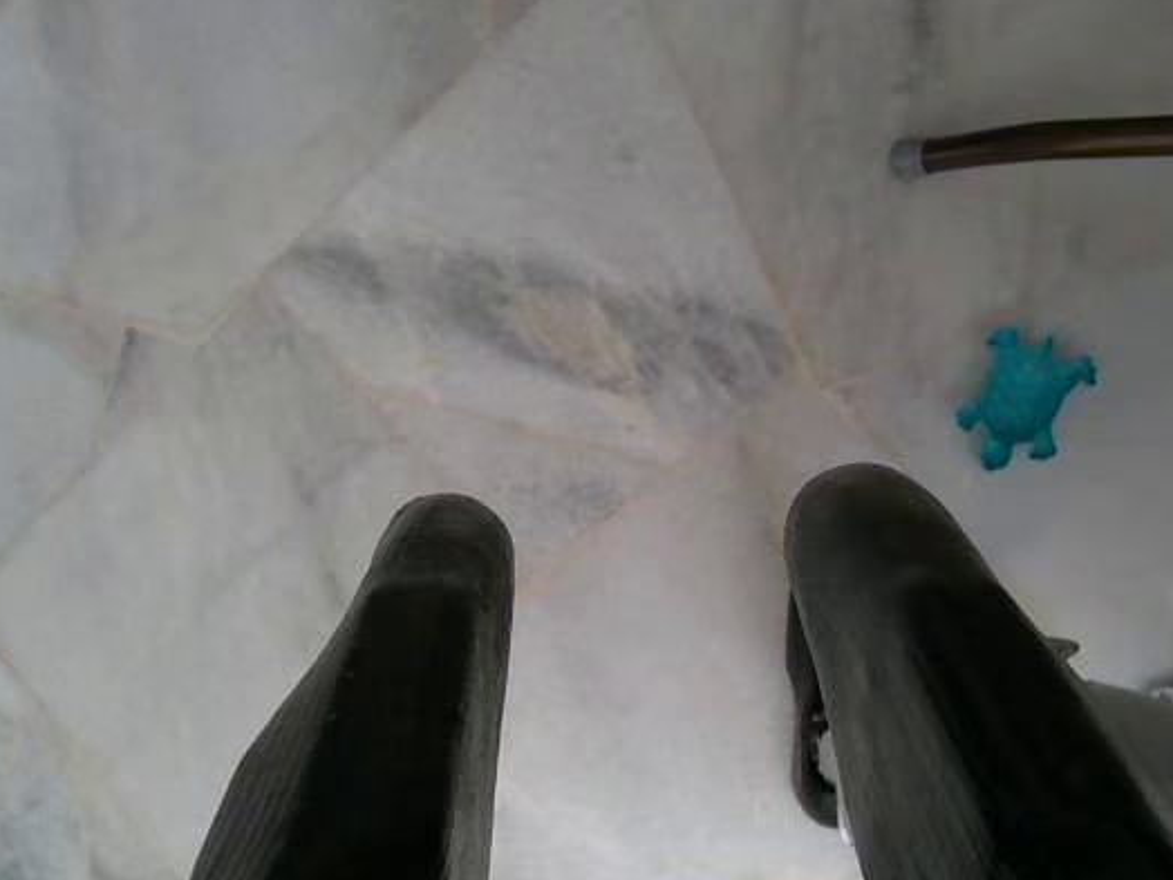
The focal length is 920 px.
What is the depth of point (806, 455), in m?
0.654
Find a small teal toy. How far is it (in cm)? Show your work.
Pixel: (1026, 388)
Endpoints: (983, 467), (1053, 340)
Size in pixels = sqrt((1053 - 983)**2 + (467 - 340)**2) = 145 px
Real size ~ 9.8 cm
Distance = focal length * real size / size in pixels = 920 * 9.8 / 145 = 62.2 cm
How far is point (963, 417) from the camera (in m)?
0.629
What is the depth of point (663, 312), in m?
0.672
